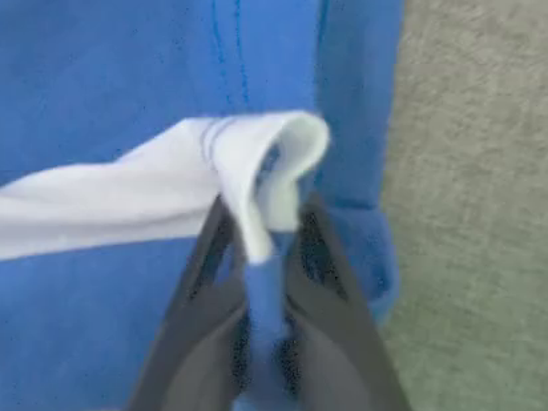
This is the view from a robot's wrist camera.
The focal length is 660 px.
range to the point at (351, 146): 4.1 inches
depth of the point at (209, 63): 4.0 inches
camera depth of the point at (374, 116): 4.1 inches
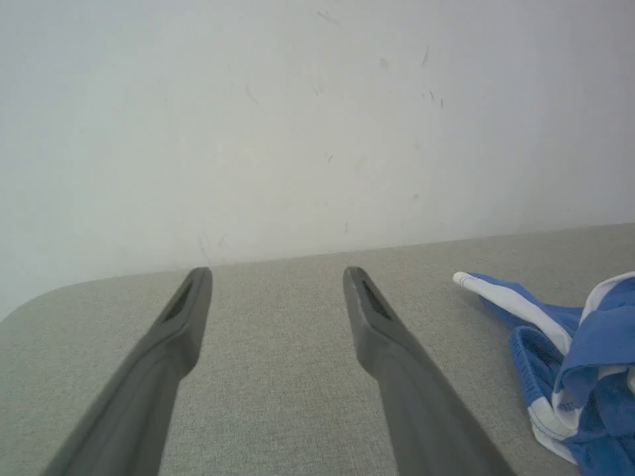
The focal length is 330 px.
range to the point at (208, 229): 22.3 inches
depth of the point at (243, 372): 11.0 inches
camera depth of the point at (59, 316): 15.0 inches
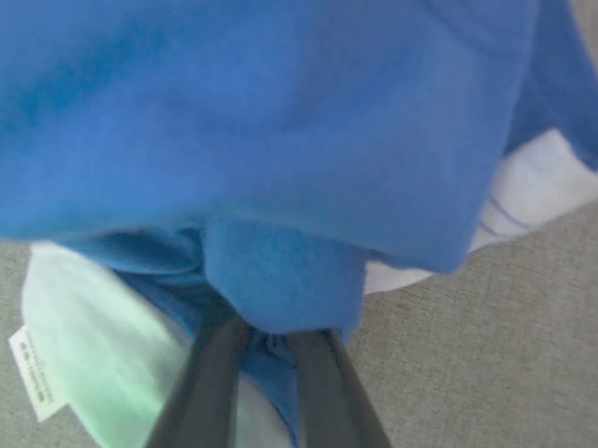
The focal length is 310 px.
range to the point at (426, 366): 4.7 inches
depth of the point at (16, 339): 4.6 inches
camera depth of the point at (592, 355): 4.9 inches
